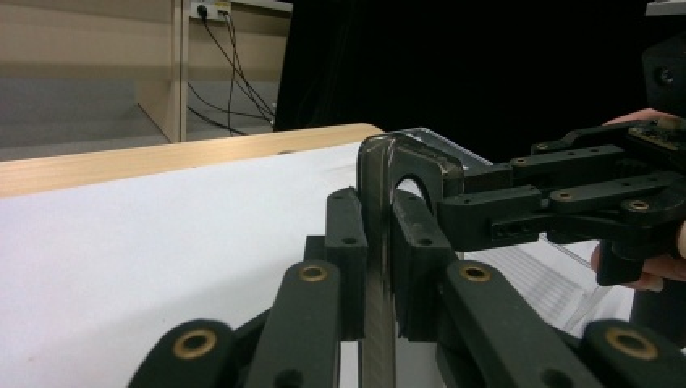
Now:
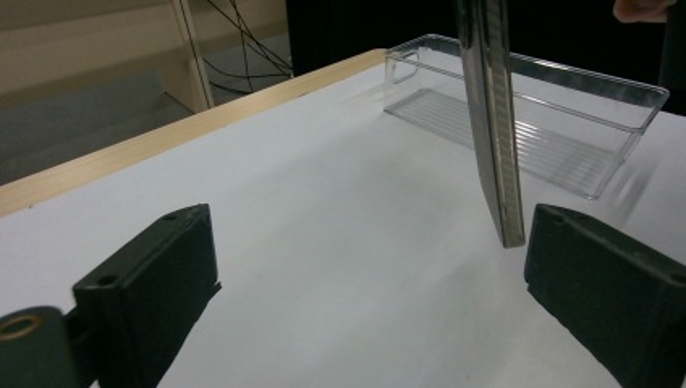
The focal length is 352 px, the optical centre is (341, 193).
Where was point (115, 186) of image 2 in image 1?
[47, 208]
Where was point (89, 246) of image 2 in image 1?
out of view
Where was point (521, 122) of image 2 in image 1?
hidden
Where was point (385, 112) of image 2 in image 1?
hidden
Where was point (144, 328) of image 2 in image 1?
on the gripper
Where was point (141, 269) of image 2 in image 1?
on the gripper
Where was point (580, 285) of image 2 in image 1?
on the gripper
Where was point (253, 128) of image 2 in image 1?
[226, 176]
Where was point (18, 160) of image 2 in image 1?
out of view
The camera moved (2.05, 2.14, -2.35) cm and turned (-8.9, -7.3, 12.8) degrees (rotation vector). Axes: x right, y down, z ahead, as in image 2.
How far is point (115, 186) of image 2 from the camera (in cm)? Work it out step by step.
Same point in image 1: (47, 208)
Lens distortion: small
With the camera's turn undone = (47, 208) rotated by (8.9, 7.3, -12.8) degrees = (121, 209)
Shift in y = 209 - 186 = 23 px
Pixels from centre = 209 - 193 = 16 px
Depth = (focal length × move down - pixels from centre × move ahead) / shift = (352 × 2.14 - 16 × (-2.35)) / 23 = (753.28 - (-37.6)) / 23 = 790.88 / 23 = 34.4 cm
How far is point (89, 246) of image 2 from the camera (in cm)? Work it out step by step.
Same point in image 1: out of view, so can't triangulate
Depth by eye ≈ 27.9 cm
